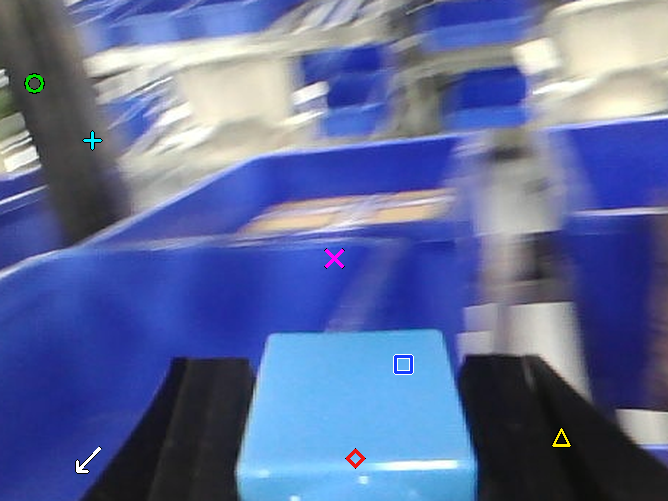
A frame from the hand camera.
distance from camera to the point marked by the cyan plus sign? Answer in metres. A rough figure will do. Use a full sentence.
The point marked by the cyan plus sign sits 0.85 m from the camera.
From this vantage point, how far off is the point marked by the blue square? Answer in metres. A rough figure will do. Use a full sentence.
From the viewpoint of this photo, the point marked by the blue square is 0.10 m away.
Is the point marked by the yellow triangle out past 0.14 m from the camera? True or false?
False.
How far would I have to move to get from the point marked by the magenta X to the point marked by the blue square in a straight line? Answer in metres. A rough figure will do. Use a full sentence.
The distance from the point marked by the magenta X to the point marked by the blue square is 0.47 m.
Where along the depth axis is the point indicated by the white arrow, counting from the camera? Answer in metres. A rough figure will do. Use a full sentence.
The point indicated by the white arrow has a depth from the camera of 0.57 m.
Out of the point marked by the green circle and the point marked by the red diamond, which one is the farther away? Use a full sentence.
Between the point marked by the red diamond and the point marked by the green circle, the one that lies farther from the camera is the point marked by the green circle.
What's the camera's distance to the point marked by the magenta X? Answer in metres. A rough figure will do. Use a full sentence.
The point marked by the magenta X sits 0.57 m from the camera.
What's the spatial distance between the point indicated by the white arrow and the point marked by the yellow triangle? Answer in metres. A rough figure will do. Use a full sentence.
The straight-line distance between the point indicated by the white arrow and the point marked by the yellow triangle is 0.56 m.
